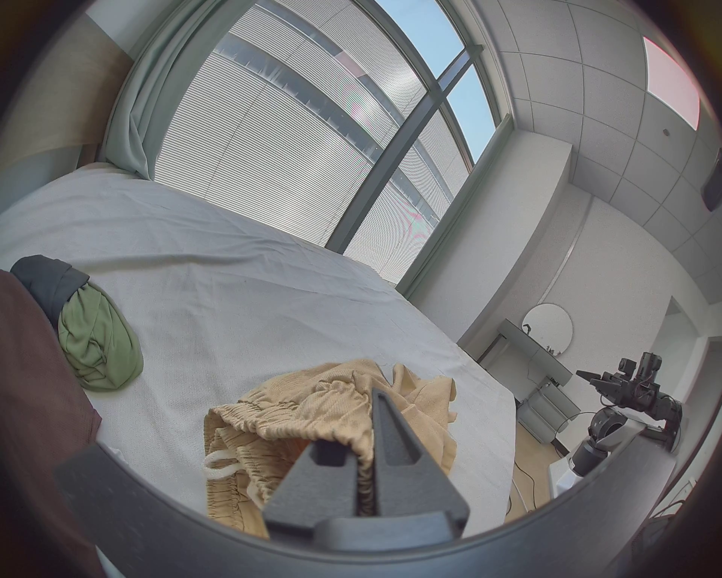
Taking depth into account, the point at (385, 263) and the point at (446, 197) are 1.02 m apart.
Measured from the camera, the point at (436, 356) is 0.72 m away.
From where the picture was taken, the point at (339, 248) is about 1.47 m away.
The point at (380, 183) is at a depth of 1.33 m.
